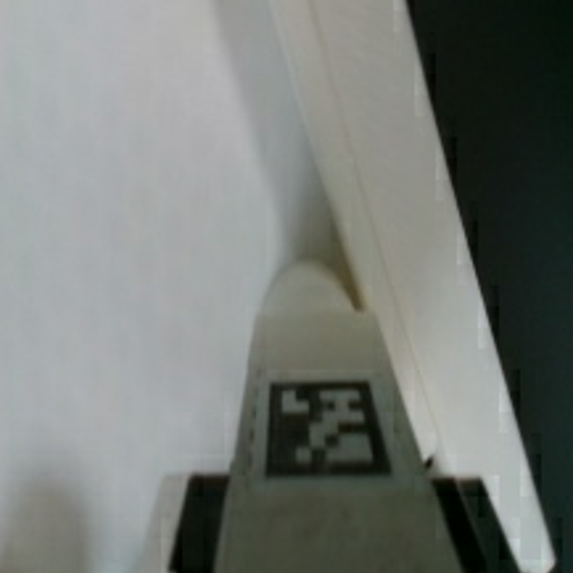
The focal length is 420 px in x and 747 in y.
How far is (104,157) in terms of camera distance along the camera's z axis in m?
0.12

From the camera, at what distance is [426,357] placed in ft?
0.37

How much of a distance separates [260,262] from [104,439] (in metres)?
0.06

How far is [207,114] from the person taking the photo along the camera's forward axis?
0.12 metres

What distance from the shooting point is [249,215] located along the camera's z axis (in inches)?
5.12

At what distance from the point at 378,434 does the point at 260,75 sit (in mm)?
77

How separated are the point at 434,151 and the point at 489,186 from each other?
4.0cm

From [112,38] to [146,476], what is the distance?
78mm

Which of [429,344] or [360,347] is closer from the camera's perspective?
[360,347]

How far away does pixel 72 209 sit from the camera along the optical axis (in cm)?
12.6

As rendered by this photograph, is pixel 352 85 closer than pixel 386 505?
No

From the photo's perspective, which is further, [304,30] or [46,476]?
[46,476]

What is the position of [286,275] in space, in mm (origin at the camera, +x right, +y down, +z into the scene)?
(0, -2, 132)

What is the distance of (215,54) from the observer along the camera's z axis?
0.12 m

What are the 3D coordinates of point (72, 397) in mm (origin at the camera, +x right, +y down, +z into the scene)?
(-68, 20, 134)

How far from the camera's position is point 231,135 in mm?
127

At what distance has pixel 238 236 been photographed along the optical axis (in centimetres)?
13.1
